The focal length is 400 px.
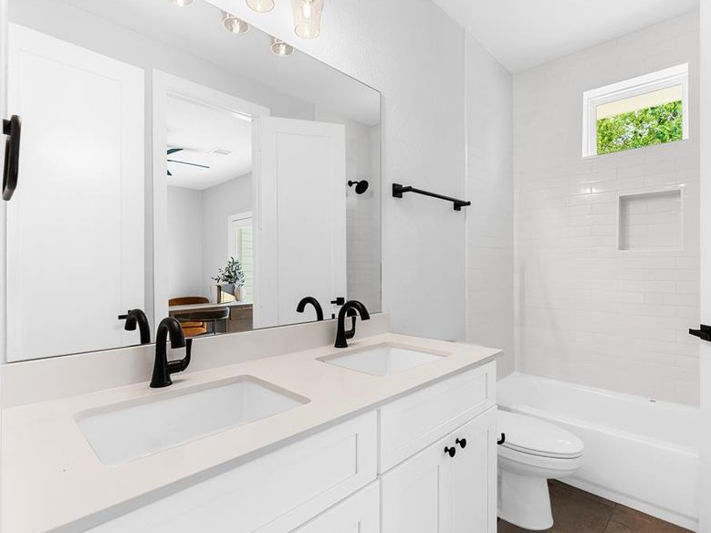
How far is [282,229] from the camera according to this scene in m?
1.43

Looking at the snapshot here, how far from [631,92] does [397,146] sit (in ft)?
5.99

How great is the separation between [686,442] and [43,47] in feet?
10.5

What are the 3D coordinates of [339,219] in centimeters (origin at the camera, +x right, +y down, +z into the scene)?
(-6, -19, 162)

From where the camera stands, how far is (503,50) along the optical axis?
2.68 m

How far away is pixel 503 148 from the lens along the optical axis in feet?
9.44

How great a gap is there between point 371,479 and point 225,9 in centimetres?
141

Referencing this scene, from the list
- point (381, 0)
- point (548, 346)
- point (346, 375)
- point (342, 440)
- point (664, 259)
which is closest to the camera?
point (342, 440)

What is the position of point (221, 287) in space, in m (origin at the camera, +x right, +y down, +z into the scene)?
(-0.41, 0.07, 1.23)

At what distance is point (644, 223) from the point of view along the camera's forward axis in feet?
8.24

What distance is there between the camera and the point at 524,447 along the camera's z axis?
1.75 meters

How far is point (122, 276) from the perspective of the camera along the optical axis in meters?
1.03

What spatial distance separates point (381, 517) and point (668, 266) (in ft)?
7.80

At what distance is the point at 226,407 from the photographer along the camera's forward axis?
1.05 meters

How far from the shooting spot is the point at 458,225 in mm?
2363

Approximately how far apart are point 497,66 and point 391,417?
2.71 m

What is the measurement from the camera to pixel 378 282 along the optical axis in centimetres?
177

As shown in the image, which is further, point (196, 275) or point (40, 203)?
point (196, 275)

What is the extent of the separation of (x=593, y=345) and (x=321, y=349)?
2098 millimetres

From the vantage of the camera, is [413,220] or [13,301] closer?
[13,301]

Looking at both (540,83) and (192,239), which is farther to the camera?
(540,83)

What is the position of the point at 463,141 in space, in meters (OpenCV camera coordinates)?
(0.64, -0.74, 2.40)

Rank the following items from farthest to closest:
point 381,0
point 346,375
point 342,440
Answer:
1. point 381,0
2. point 346,375
3. point 342,440
